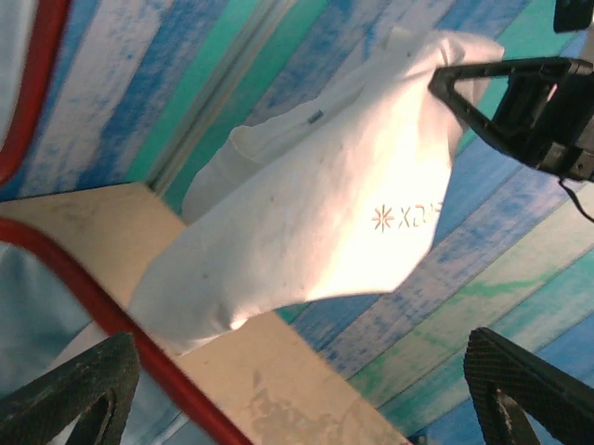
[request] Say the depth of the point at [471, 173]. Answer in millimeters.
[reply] Roughly 582 mm.
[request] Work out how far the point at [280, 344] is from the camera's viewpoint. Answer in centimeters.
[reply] Roughly 60.8 cm.
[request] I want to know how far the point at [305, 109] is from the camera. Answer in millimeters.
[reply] Roughly 274 mm.
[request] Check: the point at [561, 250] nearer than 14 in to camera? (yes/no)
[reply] No.
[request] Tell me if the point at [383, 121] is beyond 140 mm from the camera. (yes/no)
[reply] Yes.
